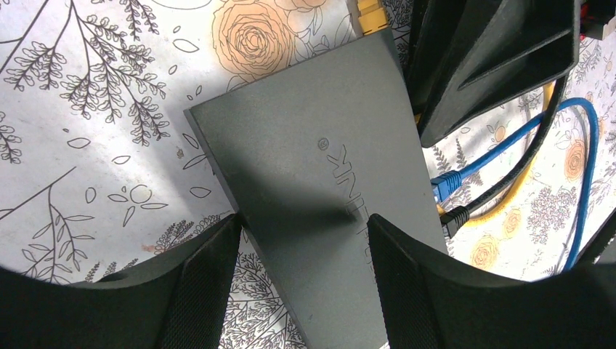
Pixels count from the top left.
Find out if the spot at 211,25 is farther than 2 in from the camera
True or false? true
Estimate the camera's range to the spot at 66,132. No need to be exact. around 5 in
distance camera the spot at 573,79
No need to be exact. around 11 in
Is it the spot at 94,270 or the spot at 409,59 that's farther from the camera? the spot at 409,59
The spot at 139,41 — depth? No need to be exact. around 5 in
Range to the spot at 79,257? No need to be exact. around 5 in
